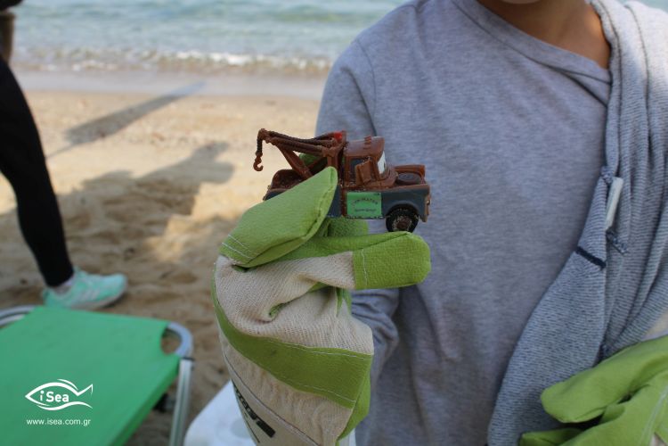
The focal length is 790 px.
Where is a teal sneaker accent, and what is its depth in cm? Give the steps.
Location: (87, 292)
Edges: (44, 300), (126, 284)
Apparent size = sqrt((126 - 44)^2 + (300 - 284)^2) = 84 px
True size: about 23.0 cm
Distance from the camera = focal length * true size / apparent size = 790 * 23.0 / 84 = 216.3 cm
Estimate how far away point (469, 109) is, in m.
1.204
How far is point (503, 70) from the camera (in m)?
1.214
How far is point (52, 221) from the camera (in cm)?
200.8
